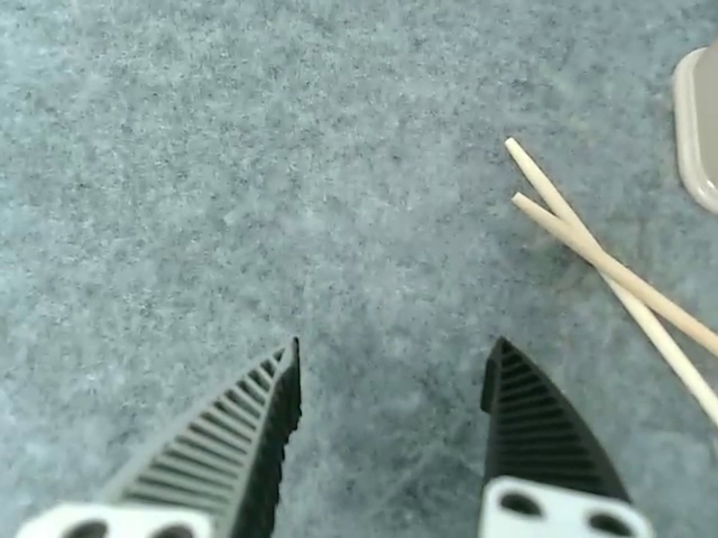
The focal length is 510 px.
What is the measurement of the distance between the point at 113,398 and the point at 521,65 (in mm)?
168

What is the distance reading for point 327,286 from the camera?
0.157 meters

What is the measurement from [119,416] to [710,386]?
17.6cm

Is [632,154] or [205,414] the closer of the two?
[205,414]

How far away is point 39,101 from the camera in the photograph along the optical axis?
16.7 centimetres

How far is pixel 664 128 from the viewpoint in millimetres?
169

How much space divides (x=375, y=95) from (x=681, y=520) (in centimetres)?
15.9

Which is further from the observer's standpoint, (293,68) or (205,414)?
(293,68)

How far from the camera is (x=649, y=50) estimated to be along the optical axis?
17.3 centimetres

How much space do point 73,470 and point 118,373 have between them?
0.029 meters

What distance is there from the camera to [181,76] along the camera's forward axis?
0.556 feet

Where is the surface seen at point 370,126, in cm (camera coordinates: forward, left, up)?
(16.7, -0.4, 4.8)

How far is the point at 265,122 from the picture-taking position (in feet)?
0.548

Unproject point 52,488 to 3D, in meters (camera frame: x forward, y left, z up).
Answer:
(0.144, 0.087, -0.061)

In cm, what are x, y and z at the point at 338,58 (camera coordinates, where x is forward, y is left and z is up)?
(17.1, 0.7, 7.2)

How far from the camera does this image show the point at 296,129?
0.547ft

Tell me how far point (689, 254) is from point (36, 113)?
215 mm

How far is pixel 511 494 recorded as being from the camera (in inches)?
2.98

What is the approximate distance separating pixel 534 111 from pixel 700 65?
53 mm

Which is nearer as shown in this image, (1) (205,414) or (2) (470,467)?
(1) (205,414)

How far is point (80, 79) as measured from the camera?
16.9 cm
